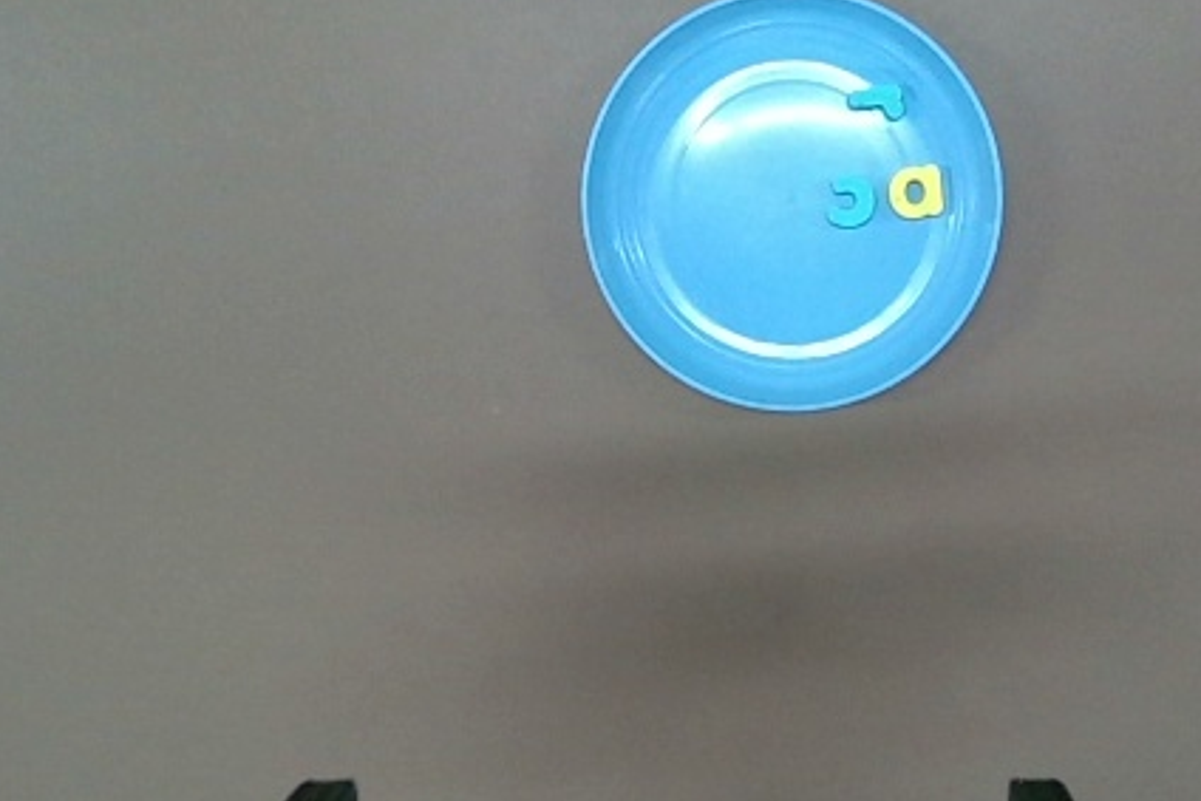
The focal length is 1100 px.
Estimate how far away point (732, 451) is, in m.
0.563
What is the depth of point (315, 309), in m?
0.558
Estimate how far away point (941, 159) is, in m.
0.524
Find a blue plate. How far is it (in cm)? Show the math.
Pixel: (735, 275)
Edge pixels: (579, 199), (1004, 199)
Apparent size = 1004 − 579 = 425 px
Real size ≈ 20.0 cm
Depth = focal length × real size / apparent size = 1100 × 20.0 / 425 = 51.8 cm
